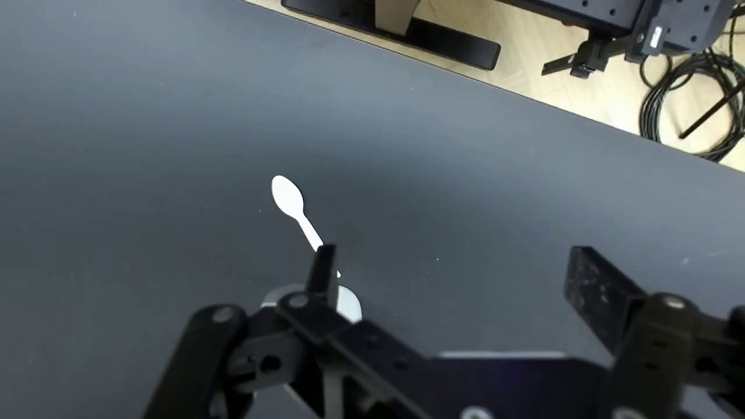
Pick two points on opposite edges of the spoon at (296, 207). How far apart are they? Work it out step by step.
Real span ≈ 8.3 cm
Endpoints: (272, 179), (317, 232)
Apparent span = √((317 − 272)² + (232 − 179)²) = 70 px
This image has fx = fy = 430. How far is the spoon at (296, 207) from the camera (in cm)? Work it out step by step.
Depth = focal length × real span / apparent span = 430 × 8.3 / 70 = 51.0 cm
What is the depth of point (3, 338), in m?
0.557
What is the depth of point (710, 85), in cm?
120.8
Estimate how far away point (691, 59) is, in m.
1.181
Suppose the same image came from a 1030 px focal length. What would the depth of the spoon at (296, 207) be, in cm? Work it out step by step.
Depth = focal length × real span / apparent span = 1030 × 8.3 / 70 = 122.1 cm
